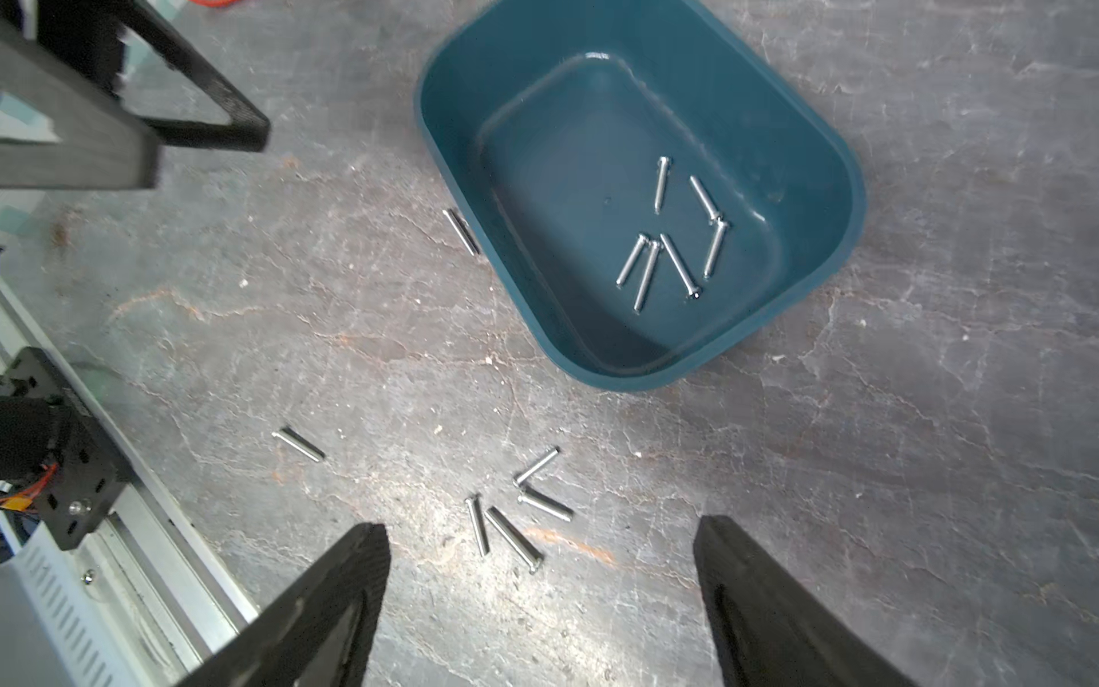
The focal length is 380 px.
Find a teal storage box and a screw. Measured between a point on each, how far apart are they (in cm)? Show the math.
Teal storage box: at (562, 91), depth ~ 29.8 cm
Screw: at (681, 268), depth ~ 24.2 cm
Offset in the image plane ~ 15.4 cm
Depth offset = 29.8 - 24.2 = 5.6 cm
Total distance = sqrt(offset in the image plane**2 + depth offset**2) = sqrt(15.4**2 + 5.6**2) = 16.4 cm
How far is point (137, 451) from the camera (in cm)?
31.7
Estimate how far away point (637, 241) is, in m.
0.25
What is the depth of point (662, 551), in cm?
21.4
